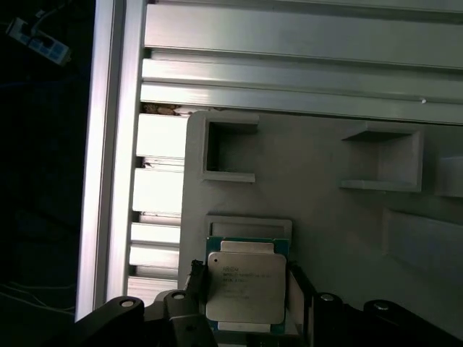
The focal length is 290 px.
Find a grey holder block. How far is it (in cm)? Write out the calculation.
Location: (386, 151)
Edge pixels: (348, 154), (421, 158)
Apparent span = sqrt((421 - 348)**2 + (158 - 154)**2) = 73 px
Physical span ~ 4.7 cm
Depth = focal length * physical span / apparent span = 290 * 4.7 / 73 = 18.7 cm
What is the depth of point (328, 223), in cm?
19.8
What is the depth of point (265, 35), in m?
0.204
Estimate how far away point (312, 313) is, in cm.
10.5
